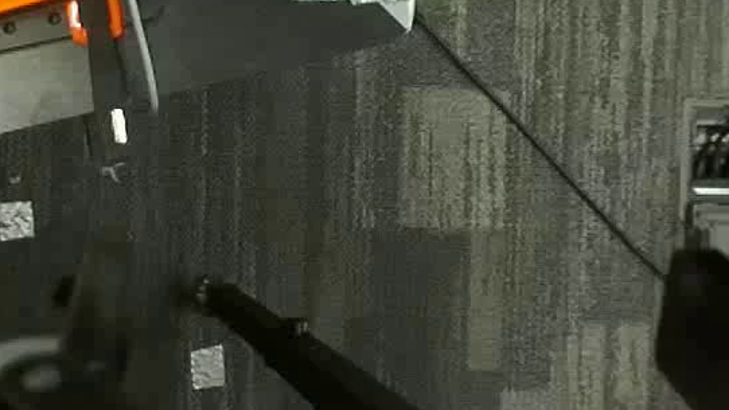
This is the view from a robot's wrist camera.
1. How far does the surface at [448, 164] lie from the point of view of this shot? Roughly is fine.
154 cm
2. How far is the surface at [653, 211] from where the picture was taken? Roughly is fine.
166 cm
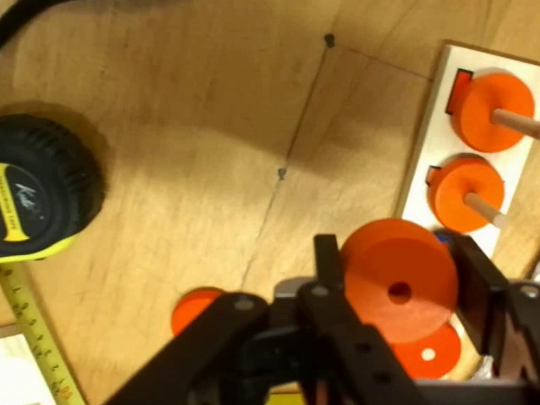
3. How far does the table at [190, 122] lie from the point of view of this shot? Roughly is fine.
25 cm
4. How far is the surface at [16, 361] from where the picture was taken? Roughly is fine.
28 cm
